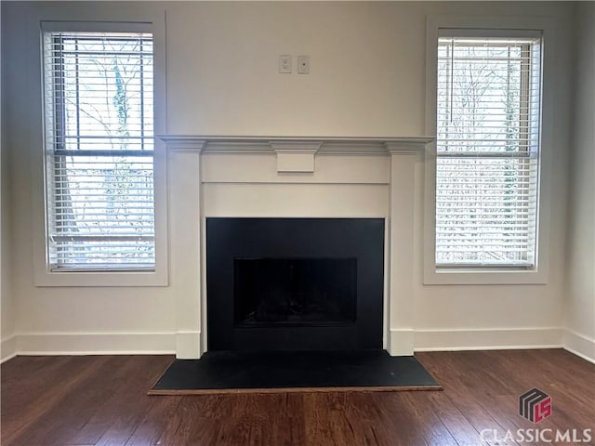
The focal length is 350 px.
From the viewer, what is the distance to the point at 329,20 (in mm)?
2367

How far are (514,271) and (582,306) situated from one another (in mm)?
483

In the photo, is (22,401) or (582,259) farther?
(582,259)

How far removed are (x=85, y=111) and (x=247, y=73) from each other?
3.88 feet

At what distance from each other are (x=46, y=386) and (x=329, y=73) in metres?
2.61

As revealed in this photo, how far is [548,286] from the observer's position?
8.31 feet

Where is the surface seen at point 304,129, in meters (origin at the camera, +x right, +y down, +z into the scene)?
(0.05, -0.65, 2.39)

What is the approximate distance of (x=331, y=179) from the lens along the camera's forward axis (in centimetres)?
238

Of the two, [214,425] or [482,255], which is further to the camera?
[482,255]

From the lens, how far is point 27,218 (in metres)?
2.41

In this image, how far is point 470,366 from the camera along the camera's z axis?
2227 millimetres

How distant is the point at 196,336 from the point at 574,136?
3.00 metres

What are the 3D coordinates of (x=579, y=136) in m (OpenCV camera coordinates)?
(1.99, -0.61, 2.43)

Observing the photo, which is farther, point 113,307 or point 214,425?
point 113,307

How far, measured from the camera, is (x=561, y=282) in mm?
2545

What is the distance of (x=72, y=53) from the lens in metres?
2.41

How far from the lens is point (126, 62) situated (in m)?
2.42

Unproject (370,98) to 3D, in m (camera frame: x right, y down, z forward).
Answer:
(0.51, -0.86, 2.40)

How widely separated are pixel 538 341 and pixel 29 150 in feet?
12.7

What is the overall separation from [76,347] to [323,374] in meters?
1.74

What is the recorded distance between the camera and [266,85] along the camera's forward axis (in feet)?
7.79
